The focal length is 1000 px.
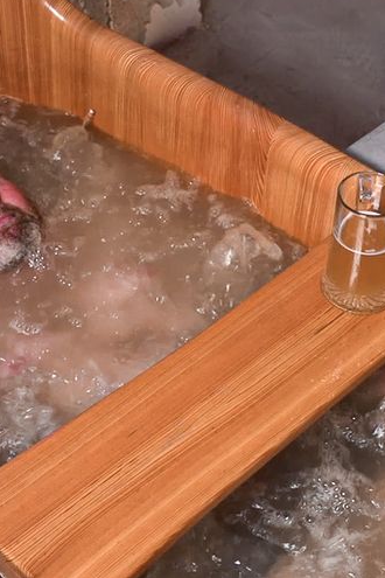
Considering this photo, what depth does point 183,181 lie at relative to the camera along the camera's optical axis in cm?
202

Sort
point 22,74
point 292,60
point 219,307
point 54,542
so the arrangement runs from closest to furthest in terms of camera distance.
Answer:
point 54,542 → point 219,307 → point 22,74 → point 292,60

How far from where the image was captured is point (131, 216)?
200 cm

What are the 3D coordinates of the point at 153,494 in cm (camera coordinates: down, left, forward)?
(26, 5, 125)

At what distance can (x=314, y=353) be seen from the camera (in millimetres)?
1412

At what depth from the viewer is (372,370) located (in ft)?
4.65

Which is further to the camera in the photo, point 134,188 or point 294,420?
point 134,188

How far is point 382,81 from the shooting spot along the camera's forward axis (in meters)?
3.29

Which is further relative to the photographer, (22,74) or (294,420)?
(22,74)

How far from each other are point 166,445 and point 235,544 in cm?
25

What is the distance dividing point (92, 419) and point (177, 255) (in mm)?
647

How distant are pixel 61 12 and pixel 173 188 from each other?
44 centimetres

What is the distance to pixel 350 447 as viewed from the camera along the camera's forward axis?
156 centimetres

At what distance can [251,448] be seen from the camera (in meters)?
1.30

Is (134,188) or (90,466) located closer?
(90,466)

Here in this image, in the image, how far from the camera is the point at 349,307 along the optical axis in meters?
1.47

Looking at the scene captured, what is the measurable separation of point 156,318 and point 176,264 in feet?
0.42

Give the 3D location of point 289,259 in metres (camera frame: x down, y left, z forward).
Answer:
(-0.05, -0.18, 1.87)

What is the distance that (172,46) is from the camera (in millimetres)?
3366

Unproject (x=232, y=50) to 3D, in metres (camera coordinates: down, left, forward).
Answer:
(-0.81, -0.14, 3.39)

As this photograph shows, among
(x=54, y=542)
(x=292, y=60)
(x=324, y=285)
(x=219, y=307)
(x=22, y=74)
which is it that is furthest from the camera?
(x=292, y=60)

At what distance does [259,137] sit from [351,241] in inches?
18.2

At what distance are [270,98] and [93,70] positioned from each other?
1.25m
